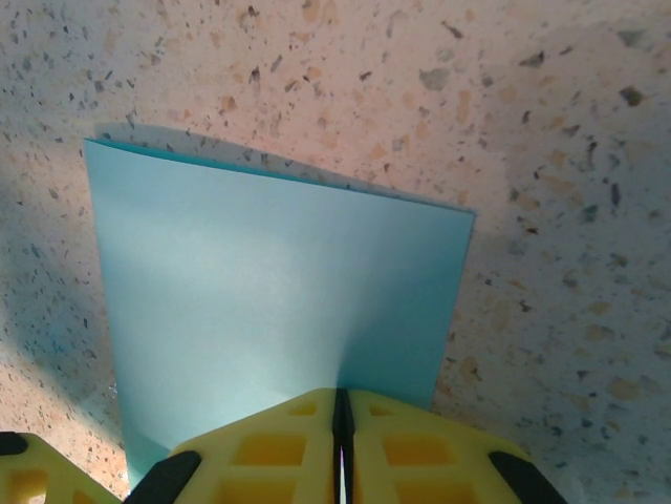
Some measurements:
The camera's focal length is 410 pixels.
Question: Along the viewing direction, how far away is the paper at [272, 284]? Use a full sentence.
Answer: Judging by eye, the paper at [272, 284] is 3.7 inches from the camera.

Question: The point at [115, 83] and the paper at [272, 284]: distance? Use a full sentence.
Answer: The point at [115, 83] and the paper at [272, 284] sit about 2.4 inches from each other.

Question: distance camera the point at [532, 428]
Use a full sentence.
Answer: The range from the camera to the point at [532, 428] is 3.0 inches.

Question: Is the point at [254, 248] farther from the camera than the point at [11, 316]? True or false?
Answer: false

